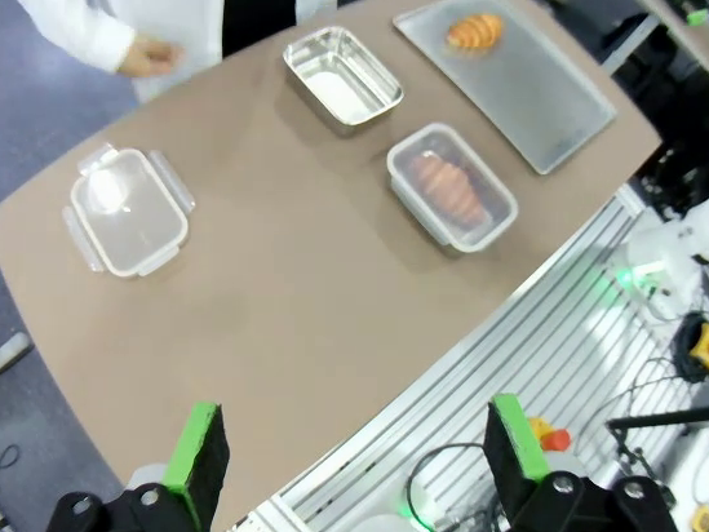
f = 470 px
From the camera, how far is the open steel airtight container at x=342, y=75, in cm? Roughly 76 cm
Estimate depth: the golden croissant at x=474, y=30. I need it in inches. Roughly 32 in
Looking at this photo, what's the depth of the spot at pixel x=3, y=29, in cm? Roughly 166 cm
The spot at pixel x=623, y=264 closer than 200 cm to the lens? Yes
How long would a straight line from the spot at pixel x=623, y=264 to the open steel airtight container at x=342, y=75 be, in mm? Roughly 690 mm
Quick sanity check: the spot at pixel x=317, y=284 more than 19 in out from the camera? Yes
